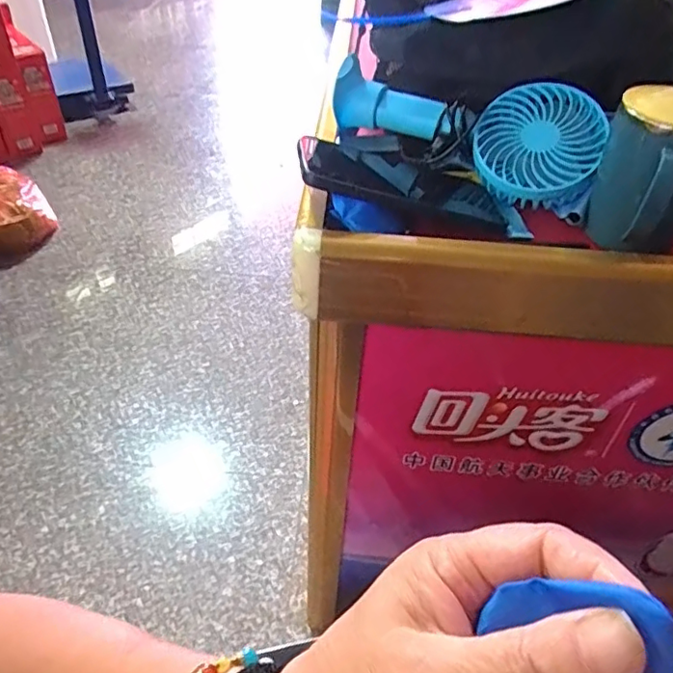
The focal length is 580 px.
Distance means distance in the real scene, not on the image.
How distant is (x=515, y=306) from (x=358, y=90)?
0.235 m

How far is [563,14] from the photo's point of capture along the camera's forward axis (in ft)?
1.413

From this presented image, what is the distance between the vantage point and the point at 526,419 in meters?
0.513

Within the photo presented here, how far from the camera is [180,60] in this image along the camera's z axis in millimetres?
2170

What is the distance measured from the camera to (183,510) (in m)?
0.981

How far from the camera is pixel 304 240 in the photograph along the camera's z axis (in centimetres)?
39.1

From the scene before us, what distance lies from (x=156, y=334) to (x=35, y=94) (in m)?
0.921

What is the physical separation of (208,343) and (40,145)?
0.987m

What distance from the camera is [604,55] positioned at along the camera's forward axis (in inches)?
18.07

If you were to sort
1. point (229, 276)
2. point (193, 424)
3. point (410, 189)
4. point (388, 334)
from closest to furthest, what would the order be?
point (388, 334), point (410, 189), point (193, 424), point (229, 276)

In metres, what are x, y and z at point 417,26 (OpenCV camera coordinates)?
(0.070, -0.269, 0.500)

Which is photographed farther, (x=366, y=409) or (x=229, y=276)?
(x=229, y=276)

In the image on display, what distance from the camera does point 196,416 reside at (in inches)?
44.24

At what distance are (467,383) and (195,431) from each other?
743 millimetres

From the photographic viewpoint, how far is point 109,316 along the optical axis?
4.205 ft

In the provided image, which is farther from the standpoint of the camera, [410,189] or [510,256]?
[410,189]

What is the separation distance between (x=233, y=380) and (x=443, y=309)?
84.5 centimetres

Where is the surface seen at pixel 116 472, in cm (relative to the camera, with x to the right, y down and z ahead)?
(-39.4, 24.4, 103.0)

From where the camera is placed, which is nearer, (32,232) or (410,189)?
(410,189)

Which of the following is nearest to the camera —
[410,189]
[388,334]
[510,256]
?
[510,256]

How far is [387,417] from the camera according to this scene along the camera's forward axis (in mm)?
522

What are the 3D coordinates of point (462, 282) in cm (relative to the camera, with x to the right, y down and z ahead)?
(8.6, -3.7, 39.6)

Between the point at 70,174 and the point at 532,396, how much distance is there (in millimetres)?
1542
